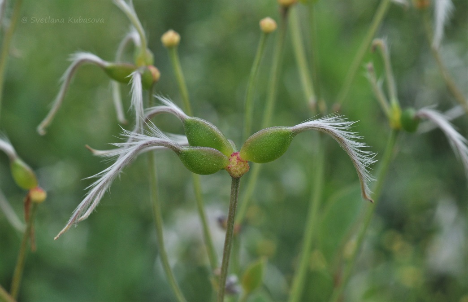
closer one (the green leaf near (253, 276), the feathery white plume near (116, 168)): the feathery white plume
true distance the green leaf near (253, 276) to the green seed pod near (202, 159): 0.038 metres
